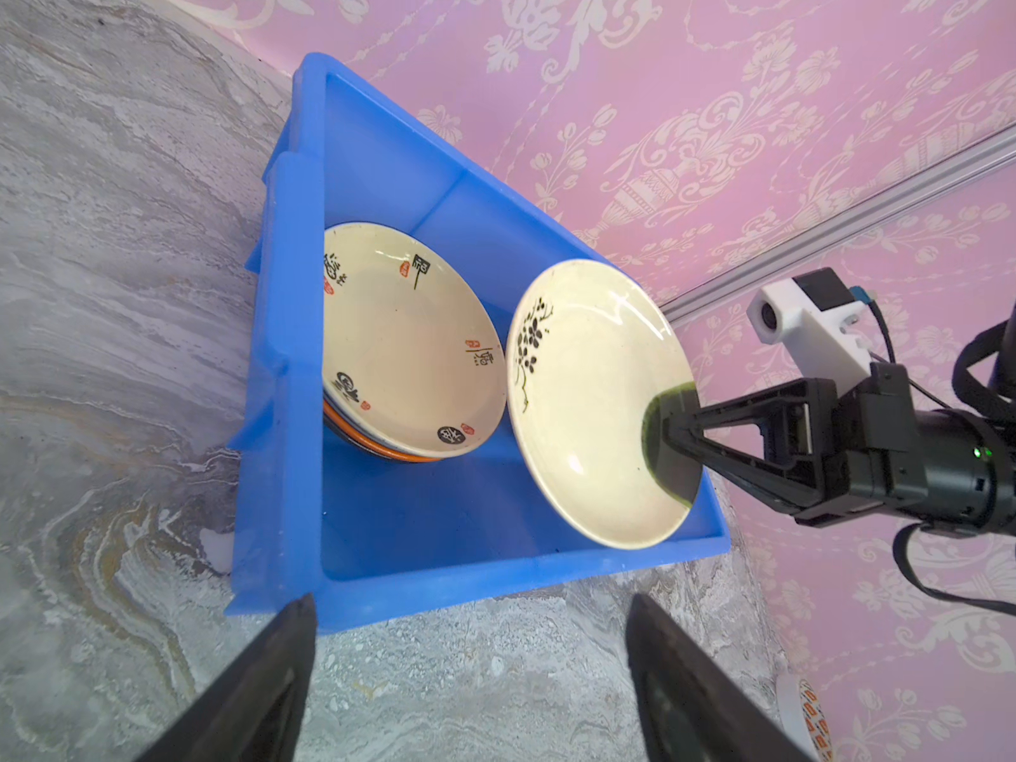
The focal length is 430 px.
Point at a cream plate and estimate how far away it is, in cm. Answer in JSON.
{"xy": [597, 355], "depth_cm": 26.5}
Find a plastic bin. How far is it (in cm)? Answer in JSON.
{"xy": [394, 538], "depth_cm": 24.6}
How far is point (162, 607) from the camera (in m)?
0.171
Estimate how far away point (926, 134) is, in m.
0.547
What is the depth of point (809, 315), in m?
0.268
